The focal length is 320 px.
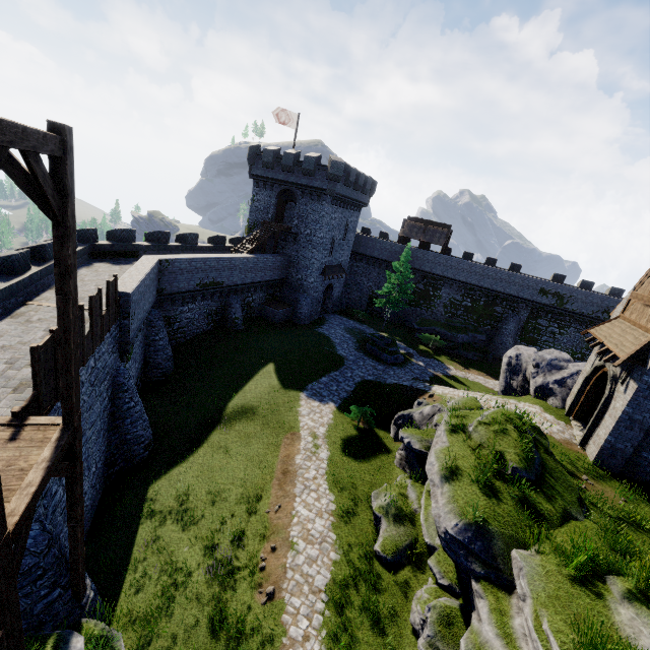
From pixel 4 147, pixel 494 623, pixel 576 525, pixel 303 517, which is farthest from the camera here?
pixel 303 517

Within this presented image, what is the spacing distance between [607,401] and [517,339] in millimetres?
27812

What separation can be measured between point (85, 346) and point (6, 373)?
205 cm

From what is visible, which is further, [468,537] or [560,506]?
[560,506]

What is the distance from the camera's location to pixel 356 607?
422 inches

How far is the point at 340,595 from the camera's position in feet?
36.0

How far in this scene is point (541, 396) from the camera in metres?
20.7

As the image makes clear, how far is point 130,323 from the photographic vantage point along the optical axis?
1545cm

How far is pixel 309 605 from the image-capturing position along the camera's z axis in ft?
34.4

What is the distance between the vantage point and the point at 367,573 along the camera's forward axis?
38.9 feet

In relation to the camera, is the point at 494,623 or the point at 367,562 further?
the point at 367,562

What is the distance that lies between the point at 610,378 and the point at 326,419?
48.0 feet

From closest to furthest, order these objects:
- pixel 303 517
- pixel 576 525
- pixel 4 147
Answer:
pixel 4 147 → pixel 576 525 → pixel 303 517

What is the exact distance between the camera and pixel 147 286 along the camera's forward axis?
18.8 meters

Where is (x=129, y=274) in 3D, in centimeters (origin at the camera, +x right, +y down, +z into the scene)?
(-1038, -267, 1725)

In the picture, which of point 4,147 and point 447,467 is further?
point 447,467

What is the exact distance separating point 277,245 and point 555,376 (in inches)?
1126

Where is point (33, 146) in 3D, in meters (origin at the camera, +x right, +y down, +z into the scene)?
(-4.10, -2.50, 4.56)

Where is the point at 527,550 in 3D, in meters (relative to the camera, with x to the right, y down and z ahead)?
(5.67, 6.33, 9.10)

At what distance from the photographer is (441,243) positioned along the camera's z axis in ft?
138

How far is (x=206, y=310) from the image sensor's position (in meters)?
28.3

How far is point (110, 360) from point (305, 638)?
1276 centimetres

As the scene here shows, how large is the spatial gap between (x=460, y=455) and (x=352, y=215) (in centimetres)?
3313
